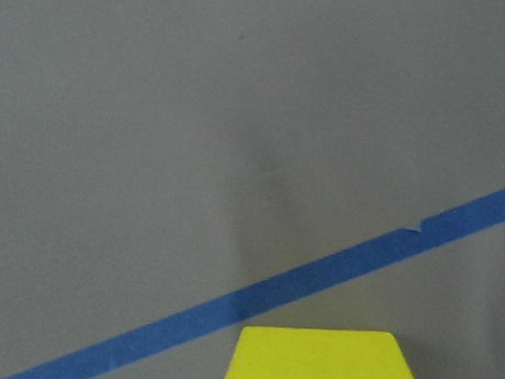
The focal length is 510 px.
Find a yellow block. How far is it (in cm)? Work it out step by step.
Location: (285, 368)
Edge pixels: (228, 369), (408, 369)
Size in the image = 408 - 228 = 180 px
Actual size ≈ 4.8 cm
Distance from the camera = focal length · actual size / size in the image = 510 · 4.8 / 180 = 13.6 cm
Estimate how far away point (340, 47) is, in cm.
16.6
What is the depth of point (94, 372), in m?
0.167
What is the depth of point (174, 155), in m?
0.166
